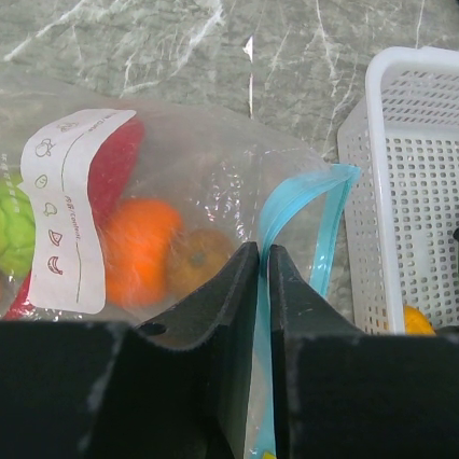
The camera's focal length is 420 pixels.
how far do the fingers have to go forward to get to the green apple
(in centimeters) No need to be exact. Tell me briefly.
Roughly 6 centimeters ahead of the tips.
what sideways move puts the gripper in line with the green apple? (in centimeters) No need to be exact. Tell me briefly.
15 centimeters left or so.
